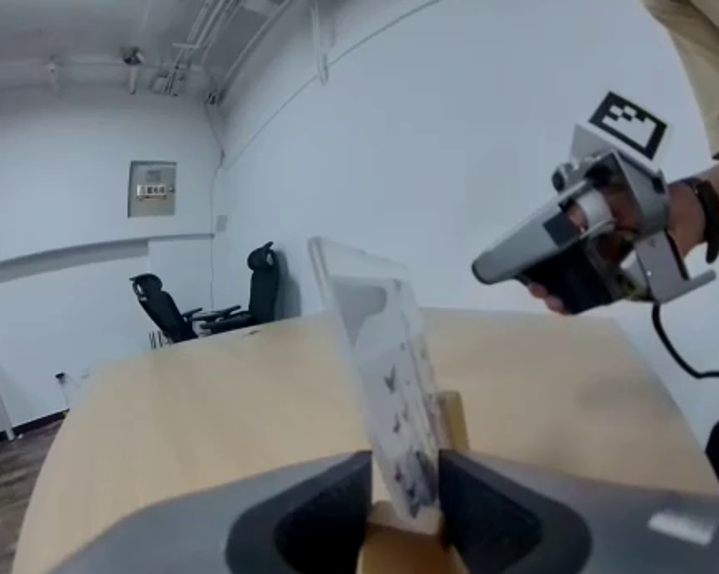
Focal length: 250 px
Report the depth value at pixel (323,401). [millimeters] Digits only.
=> 279
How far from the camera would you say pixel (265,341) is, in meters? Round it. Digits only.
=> 0.59
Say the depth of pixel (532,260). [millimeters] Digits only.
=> 144
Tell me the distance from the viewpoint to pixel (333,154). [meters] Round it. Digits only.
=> 1.21
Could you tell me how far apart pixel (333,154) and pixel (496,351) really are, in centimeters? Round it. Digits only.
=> 119
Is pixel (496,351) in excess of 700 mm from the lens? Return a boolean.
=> false
